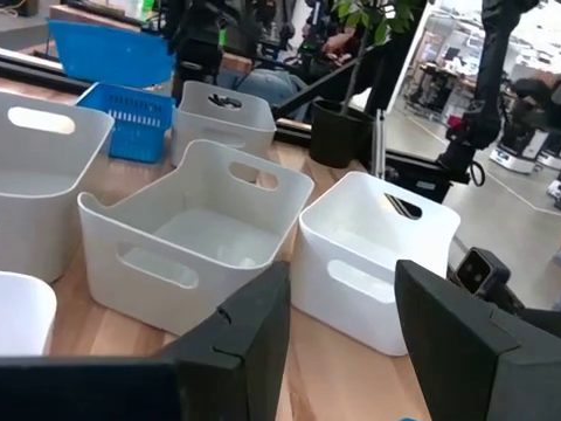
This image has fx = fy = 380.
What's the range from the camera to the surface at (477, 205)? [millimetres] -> 3190 millimetres
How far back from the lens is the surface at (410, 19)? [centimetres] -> 60.5 centimetres
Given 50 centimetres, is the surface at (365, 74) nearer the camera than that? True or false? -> False
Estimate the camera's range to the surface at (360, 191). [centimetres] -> 46.0 centimetres
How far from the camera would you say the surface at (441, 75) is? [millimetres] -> 3622 millimetres
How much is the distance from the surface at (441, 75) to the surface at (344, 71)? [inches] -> 135.1 inches
